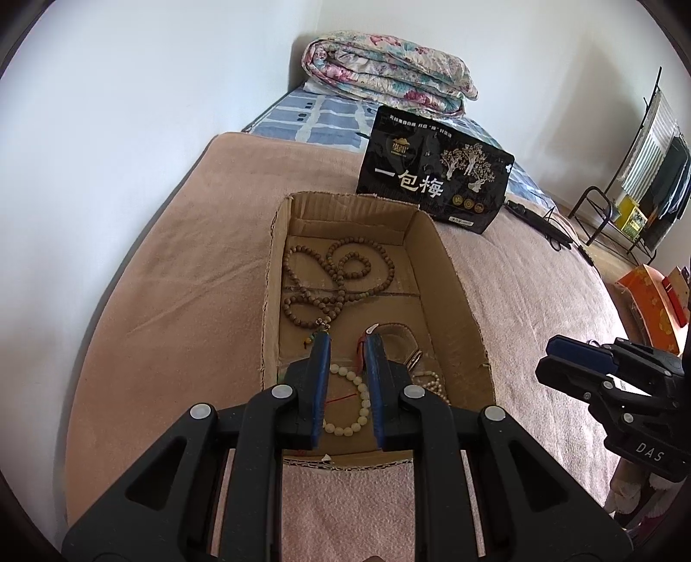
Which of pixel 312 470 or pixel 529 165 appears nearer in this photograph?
pixel 312 470

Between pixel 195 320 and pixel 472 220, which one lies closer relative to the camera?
pixel 195 320

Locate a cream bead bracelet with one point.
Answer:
[359, 407]

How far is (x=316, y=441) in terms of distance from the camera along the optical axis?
0.219ft

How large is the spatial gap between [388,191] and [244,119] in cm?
45.8

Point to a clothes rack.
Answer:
(639, 173)

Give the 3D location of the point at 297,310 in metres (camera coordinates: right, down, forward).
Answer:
(-0.047, 0.037, 0.254)

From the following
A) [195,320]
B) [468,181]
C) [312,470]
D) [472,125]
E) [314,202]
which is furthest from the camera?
[472,125]

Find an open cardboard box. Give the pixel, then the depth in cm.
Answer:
(449, 277), 25.5 cm

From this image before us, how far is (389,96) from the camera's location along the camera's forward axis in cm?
92.0

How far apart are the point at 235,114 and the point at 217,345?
1.753ft

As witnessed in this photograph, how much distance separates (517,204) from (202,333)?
0.638 meters

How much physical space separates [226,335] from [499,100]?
187.1 centimetres

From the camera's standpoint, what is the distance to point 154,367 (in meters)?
0.186

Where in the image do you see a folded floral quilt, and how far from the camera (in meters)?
(389, 74), 0.843 meters

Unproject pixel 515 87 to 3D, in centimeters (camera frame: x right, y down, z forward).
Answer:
(107.7, -117.3, 112.5)

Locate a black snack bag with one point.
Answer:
(436, 182)

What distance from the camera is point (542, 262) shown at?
421 millimetres

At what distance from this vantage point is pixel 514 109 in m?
1.241

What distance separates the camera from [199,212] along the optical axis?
0.318 m

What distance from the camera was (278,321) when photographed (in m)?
0.237

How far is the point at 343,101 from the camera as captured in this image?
2.862 ft
